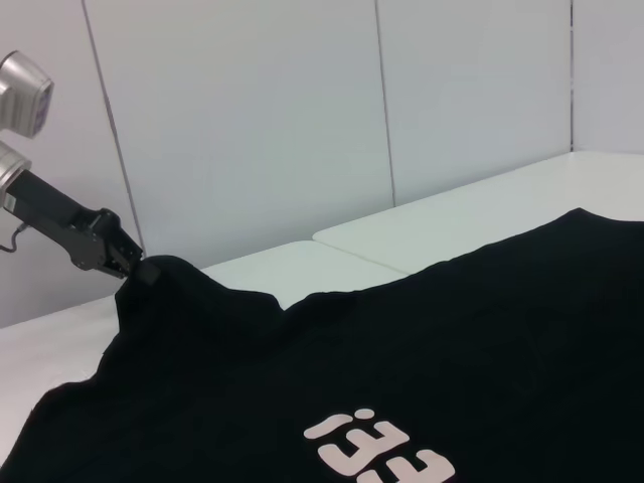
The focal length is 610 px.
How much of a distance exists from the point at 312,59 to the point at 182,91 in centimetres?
18.8

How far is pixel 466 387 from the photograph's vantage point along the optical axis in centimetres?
43.2

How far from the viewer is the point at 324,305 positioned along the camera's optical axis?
0.59m

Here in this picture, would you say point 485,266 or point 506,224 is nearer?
point 485,266

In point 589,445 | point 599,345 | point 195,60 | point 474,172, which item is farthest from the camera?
point 474,172

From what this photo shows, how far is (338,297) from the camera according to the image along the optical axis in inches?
23.97

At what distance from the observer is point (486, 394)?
0.42 metres

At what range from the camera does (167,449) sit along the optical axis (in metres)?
0.41

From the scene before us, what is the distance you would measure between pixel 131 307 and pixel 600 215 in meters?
0.56

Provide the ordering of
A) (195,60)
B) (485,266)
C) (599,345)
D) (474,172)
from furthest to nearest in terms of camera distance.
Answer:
(474,172)
(195,60)
(485,266)
(599,345)

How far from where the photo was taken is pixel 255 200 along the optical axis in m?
0.86

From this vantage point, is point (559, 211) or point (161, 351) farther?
point (559, 211)

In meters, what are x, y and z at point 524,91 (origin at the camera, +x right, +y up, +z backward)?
(0.332, 0.258, -1.039)

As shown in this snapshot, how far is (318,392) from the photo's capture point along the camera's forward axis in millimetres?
452

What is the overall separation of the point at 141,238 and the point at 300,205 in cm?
23.0

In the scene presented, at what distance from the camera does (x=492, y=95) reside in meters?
1.01

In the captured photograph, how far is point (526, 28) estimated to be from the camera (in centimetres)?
101.0

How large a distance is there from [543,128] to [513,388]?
76.6 cm

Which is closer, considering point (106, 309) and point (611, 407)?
point (611, 407)

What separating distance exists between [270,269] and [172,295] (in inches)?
8.07

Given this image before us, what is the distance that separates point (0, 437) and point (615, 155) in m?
0.99

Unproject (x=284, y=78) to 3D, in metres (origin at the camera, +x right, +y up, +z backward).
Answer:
(-0.060, 0.226, -0.839)

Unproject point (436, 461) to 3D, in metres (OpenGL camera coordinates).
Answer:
(0.063, -0.128, -0.361)
